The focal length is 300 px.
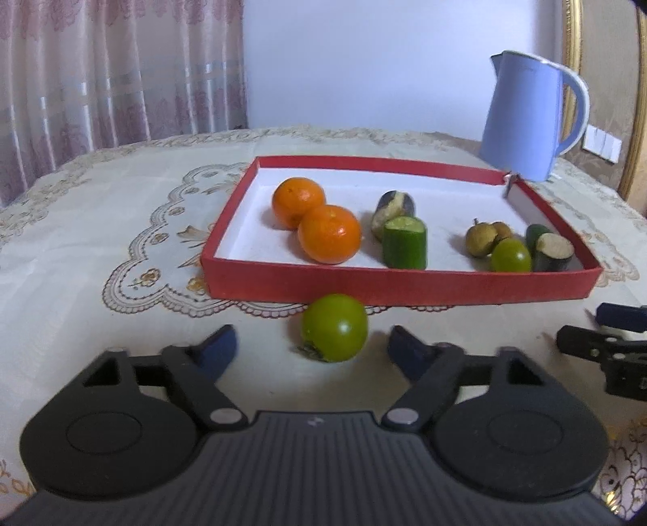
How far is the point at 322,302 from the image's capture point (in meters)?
0.15

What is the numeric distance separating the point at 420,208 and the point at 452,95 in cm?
90.9

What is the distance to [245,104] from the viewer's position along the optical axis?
1194mm

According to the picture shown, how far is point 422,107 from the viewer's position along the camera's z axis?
38.61 inches

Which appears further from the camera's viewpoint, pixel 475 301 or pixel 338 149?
pixel 338 149

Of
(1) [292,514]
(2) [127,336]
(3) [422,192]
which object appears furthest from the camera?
(3) [422,192]

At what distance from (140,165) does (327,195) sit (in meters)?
0.33

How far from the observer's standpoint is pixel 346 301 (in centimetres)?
14.9

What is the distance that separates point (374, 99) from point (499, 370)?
1155mm

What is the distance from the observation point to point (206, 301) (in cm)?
18.7

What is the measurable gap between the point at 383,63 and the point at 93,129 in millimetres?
999

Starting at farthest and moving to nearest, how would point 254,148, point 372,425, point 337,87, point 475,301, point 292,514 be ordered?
point 337,87, point 254,148, point 475,301, point 372,425, point 292,514

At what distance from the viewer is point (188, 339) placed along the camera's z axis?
0.16 meters

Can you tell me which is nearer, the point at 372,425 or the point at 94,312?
the point at 372,425

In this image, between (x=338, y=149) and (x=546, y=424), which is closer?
(x=546, y=424)

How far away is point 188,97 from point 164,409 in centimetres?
119.2

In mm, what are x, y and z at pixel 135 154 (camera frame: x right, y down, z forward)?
(-335, -190, 467)

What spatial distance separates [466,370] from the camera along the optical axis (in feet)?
0.28

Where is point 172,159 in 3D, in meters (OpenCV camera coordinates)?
(-0.231, -0.157, 0.431)

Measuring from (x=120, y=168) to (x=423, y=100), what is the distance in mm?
1011

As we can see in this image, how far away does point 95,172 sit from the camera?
406 mm

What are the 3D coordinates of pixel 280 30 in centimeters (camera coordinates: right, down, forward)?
(-14.1, -90.5, 95.7)

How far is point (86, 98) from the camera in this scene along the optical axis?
562mm
